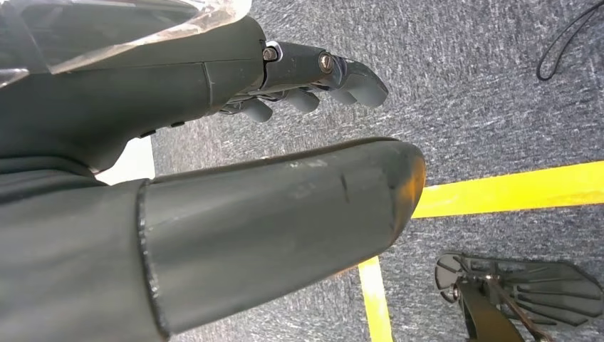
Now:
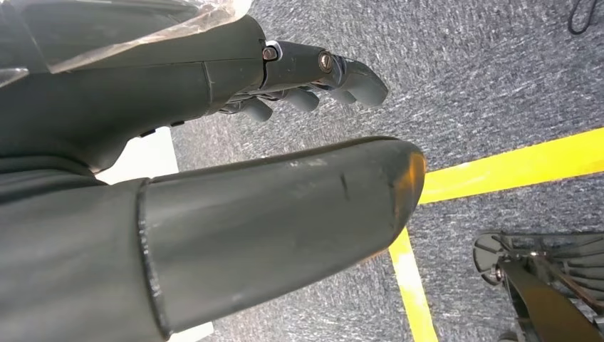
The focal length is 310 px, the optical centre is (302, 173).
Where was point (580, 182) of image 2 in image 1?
[535, 215]
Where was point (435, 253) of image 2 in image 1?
[400, 267]
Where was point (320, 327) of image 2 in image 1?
[284, 330]
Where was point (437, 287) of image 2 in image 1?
[399, 300]
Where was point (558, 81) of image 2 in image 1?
[524, 120]
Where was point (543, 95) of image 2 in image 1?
[510, 131]
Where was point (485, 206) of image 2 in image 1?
[450, 228]
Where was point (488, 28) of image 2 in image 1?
[468, 62]
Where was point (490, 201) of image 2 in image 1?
[455, 224]
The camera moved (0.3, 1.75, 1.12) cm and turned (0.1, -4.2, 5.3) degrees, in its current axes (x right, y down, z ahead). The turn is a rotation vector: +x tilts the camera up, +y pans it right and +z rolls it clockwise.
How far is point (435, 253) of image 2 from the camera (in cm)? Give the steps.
Same point in image 1: (400, 267)
Lens distortion: small
Without the rotation = (400, 267) rotated by (-0.1, 4.2, -5.3) degrees = (434, 259)
Shift in y = 259 − 253 = 6 px, too small to triangulate
Depth by eye ≈ 62.1 cm
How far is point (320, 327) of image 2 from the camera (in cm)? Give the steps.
Same point in image 1: (284, 330)
Lens distortion: small
Without the rotation = (284, 330) rotated by (-0.1, 4.2, -5.3) degrees = (321, 331)
Shift in y = 331 − 327 = 4 px, too small to triangulate
Depth by eye ≈ 90.5 cm
